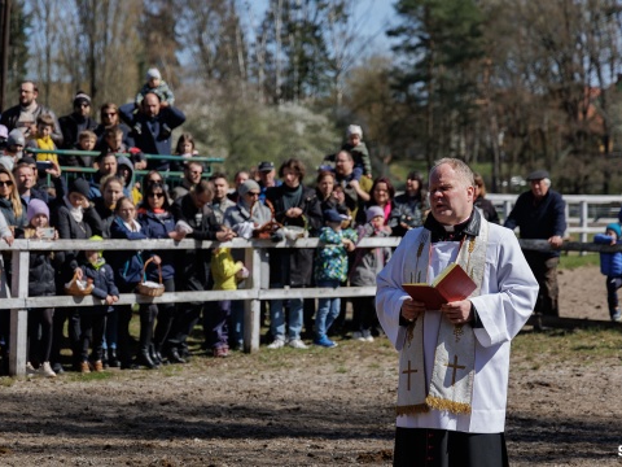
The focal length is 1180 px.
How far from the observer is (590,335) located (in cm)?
1312

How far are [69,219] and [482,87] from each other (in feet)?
165

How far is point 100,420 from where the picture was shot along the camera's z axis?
8.98 m

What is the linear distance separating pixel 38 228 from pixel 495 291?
6.42m

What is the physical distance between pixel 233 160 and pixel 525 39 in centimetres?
1514

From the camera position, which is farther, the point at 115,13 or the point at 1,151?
the point at 115,13

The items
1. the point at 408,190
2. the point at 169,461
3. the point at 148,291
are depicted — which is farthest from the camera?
the point at 408,190

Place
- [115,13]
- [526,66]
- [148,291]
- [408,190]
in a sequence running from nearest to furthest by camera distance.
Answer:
[148,291], [408,190], [115,13], [526,66]

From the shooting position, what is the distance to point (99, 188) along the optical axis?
12.5m

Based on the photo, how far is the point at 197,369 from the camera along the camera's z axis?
11.6m

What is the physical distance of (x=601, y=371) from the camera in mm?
11191

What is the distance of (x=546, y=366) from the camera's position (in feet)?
38.0

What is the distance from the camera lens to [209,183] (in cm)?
1242

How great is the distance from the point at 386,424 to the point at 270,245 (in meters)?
3.94

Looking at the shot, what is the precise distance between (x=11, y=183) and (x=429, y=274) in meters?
6.41

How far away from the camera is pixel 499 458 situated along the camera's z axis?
17.4 ft

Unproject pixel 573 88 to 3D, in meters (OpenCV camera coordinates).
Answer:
(11.75, -6.47, 52.64)

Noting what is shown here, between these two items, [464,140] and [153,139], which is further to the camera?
[464,140]

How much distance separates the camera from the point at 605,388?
10.3m

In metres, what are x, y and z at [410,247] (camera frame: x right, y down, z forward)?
(0.47, 0.06, 5.57)

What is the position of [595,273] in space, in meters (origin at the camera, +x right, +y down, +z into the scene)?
(5.19, 0.72, 21.46)

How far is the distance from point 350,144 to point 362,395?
5515 mm

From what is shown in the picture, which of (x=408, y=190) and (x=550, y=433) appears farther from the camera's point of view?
(x=408, y=190)
